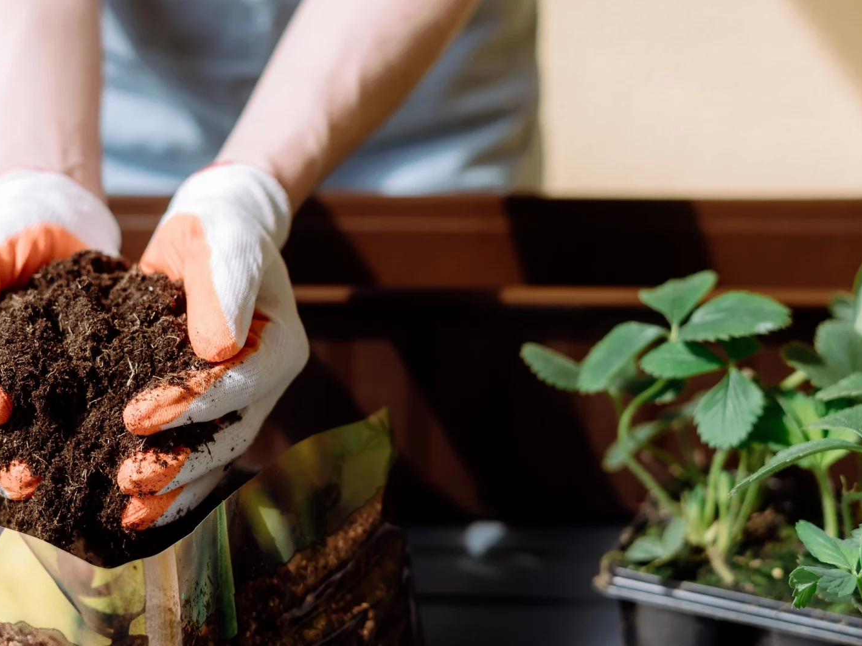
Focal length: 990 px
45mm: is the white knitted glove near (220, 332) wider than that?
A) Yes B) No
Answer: A
